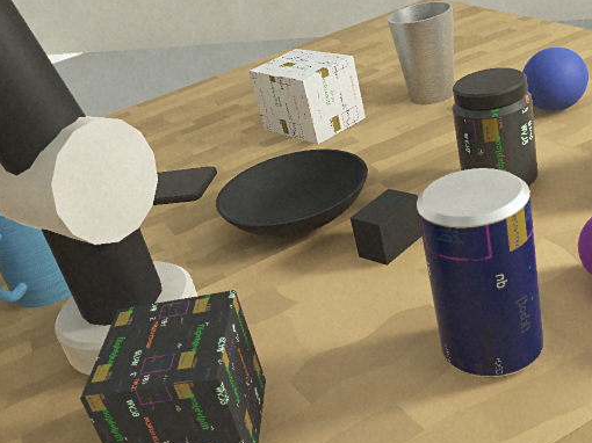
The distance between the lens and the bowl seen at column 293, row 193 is seventy-seven centimetres.
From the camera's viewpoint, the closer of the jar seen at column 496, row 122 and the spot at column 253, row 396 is the spot at column 253, row 396.
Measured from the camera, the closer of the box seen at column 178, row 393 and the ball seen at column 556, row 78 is the box.
